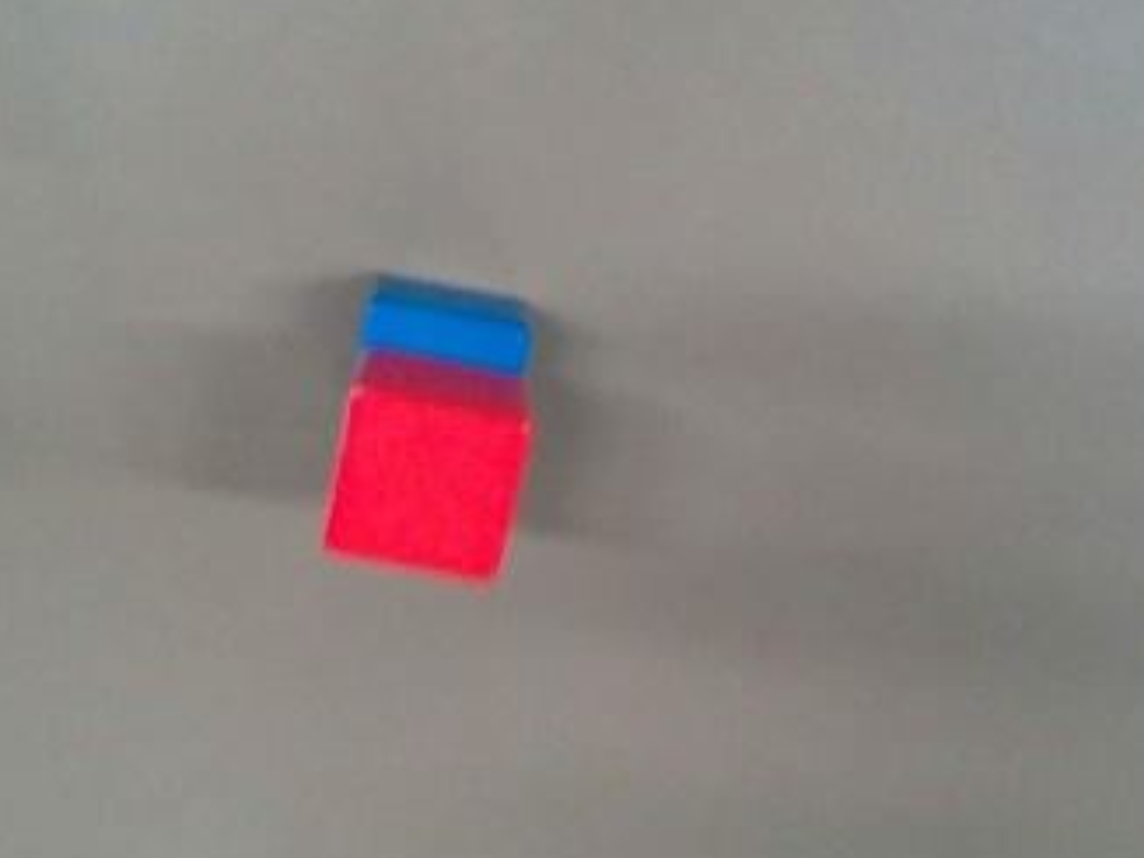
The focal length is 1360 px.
Prompt: From what you can see on screen, is the blue block @ (460, 327) up or down from the red block @ (428, 467)?
Response: up

Prompt: Would the red block @ (428, 467) turn out too wide for fingers spreading to 3 cm? True or false?
Response: True.

